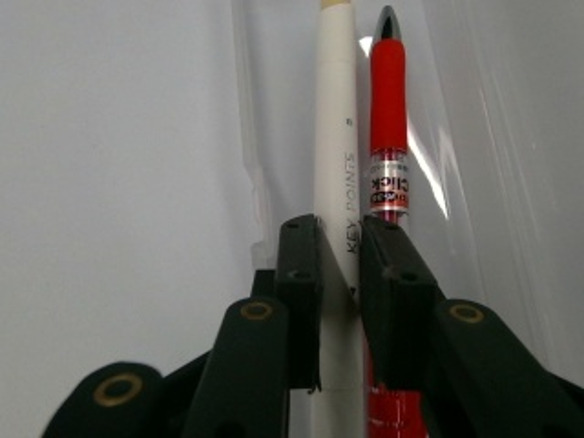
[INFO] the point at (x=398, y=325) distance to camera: 73 millimetres.
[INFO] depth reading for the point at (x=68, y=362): 117 millimetres.
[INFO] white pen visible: Yes.
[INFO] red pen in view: Yes.
